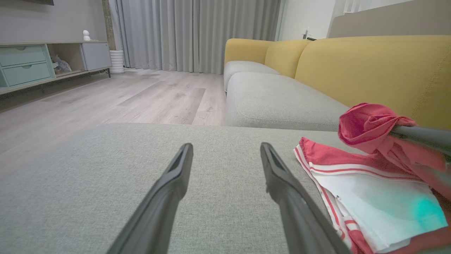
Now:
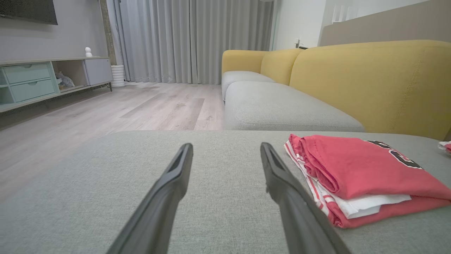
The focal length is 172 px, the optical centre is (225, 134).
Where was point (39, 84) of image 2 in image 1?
[34, 68]
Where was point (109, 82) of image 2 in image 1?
[107, 68]
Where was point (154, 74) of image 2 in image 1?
[154, 61]
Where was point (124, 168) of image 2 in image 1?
[106, 171]
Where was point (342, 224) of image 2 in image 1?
out of view
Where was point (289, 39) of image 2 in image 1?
[296, 29]
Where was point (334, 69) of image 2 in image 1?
[345, 63]
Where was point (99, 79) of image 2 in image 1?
[97, 64]
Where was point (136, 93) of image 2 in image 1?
[135, 80]
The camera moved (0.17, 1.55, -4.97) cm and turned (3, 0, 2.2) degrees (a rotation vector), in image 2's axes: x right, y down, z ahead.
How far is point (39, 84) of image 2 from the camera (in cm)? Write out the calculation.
Match in image 1: (34, 68)
Lens distortion: too large to triangulate
Depth by eye ≈ 151.0 cm
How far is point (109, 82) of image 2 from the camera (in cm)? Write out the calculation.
Match in image 1: (107, 68)
Lens distortion: small
With the camera's turn undone = (107, 68) rotated by (-3, 0, -2.2) degrees = (107, 83)
Disparity in x = 107 - 109 = -2 px, too small to triangulate
Depth by eye ≈ 259.9 cm
